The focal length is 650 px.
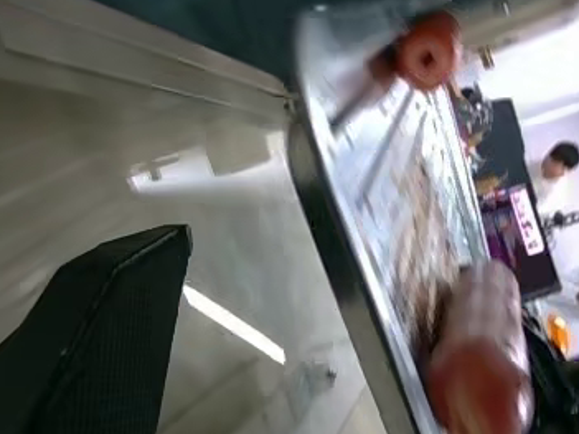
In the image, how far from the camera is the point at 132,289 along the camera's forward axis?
3.23 inches

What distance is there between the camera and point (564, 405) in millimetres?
221

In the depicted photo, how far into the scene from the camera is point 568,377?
226 millimetres

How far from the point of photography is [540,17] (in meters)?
0.310

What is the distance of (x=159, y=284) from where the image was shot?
0.301ft

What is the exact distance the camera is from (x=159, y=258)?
0.301 feet

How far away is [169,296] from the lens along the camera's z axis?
9.6cm

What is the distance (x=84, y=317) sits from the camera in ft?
0.232
